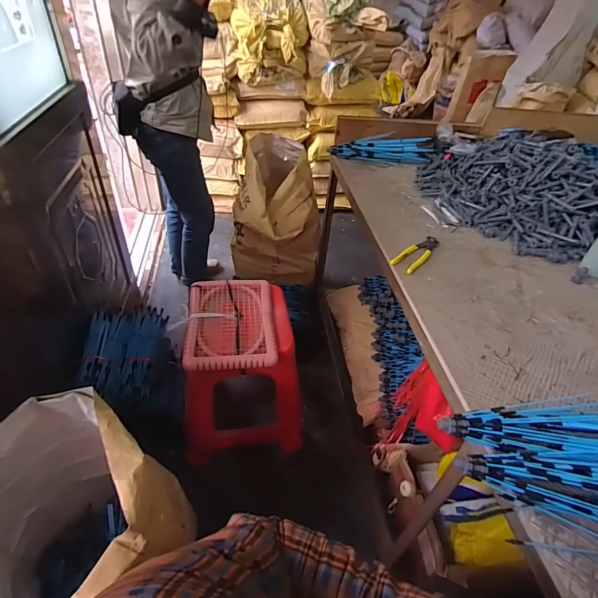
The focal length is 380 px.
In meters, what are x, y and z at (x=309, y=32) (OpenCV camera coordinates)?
(0.053, -1.331, 1.893)

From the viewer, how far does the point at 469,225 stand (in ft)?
3.197

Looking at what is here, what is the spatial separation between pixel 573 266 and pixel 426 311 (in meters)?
0.443

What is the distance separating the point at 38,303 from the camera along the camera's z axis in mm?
956

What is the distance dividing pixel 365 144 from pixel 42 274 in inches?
40.95

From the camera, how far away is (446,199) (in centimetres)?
105.2

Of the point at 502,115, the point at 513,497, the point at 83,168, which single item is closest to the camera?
the point at 513,497

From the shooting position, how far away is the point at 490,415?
20.01 inches

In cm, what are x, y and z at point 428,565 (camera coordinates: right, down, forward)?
(31.5, 65.0, 92.3)

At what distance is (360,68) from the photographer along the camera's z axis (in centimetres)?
201.6

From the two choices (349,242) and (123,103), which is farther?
(349,242)

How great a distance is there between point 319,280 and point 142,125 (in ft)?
2.971

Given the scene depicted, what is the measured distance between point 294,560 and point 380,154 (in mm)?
1186

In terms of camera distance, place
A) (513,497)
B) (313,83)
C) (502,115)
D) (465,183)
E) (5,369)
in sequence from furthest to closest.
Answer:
(313,83) > (502,115) > (465,183) > (5,369) > (513,497)

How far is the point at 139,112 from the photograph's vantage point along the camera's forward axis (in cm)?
126.1

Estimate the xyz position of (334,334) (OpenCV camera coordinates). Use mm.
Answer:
(143, 143, 1535)

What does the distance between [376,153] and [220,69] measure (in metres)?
1.151

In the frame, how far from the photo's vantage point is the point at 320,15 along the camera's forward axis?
6.012 feet

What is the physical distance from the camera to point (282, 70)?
196.6cm

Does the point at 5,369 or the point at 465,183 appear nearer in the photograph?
the point at 5,369

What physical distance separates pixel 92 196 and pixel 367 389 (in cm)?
116.4

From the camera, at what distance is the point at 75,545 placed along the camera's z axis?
0.878 meters

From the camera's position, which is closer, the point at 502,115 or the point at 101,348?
the point at 101,348
